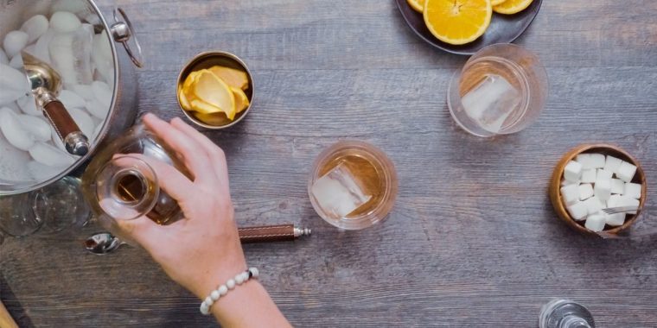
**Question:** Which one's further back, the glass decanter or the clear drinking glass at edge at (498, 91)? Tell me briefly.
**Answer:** The clear drinking glass at edge is the farther one.

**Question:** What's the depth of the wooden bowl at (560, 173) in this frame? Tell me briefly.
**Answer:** 0.830 m, roughly.

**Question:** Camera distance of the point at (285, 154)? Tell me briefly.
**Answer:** That's 0.848 m.

